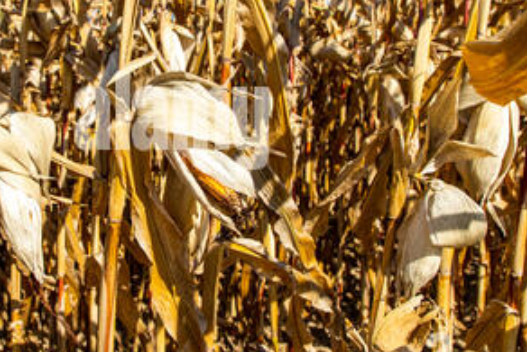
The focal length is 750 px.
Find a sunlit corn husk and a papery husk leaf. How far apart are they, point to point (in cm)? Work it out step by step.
Sunlit corn husk: pixel (183, 116), depth ~ 106.4 cm
Papery husk leaf: pixel (170, 275), depth ~ 120.7 cm
Difference across the image ~ 25.0 cm
Depth difference = 120.7 - 106.4 = 14.3 cm
Total distance = sqrt(difference across the image**2 + depth difference**2) = sqrt(25.0**2 + 14.3**2) = 28.8 cm
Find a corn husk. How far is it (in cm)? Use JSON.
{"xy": [18, 179], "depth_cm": 106.4}
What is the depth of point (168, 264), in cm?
120.2
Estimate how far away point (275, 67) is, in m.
1.27
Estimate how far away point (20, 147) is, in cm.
104.7
